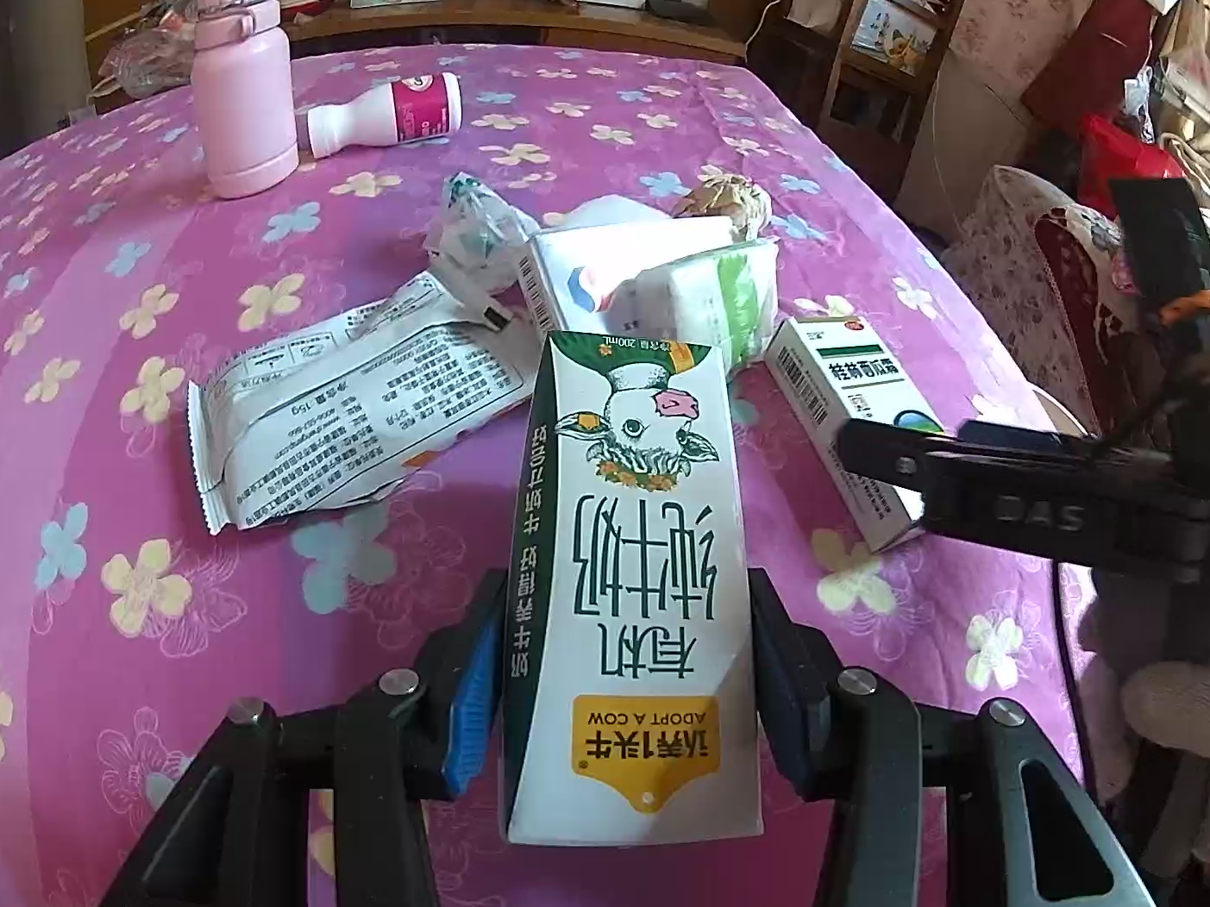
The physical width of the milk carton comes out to 0.048 m.
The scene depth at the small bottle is 0.282 m.
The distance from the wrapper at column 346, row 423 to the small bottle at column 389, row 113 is 0.265 m.
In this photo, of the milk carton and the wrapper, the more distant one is the wrapper.
